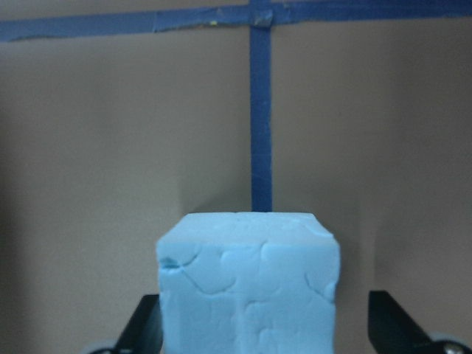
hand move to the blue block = 1 cm to the left, 3 cm up, 5 cm back
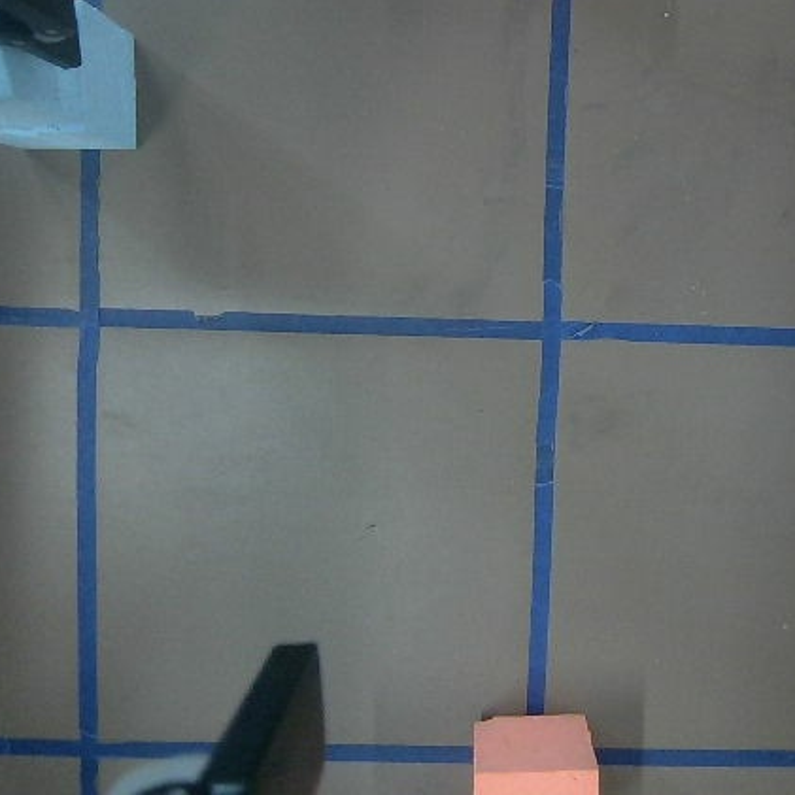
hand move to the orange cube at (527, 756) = 1 cm to the left, 18 cm down, 27 cm forward
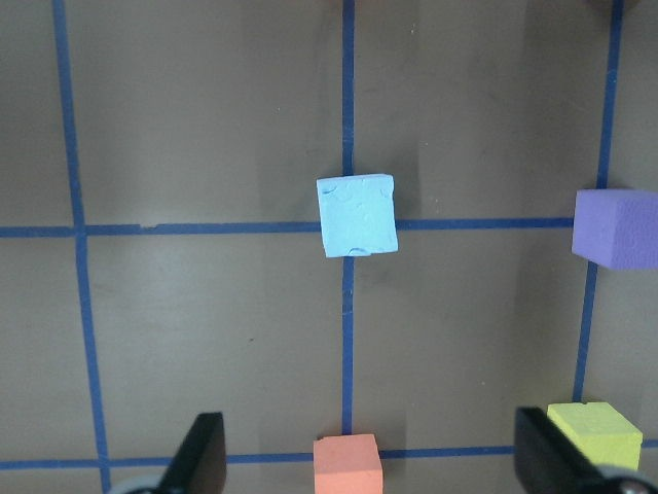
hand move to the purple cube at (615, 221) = 22 cm to the right, 5 cm up, 24 cm forward
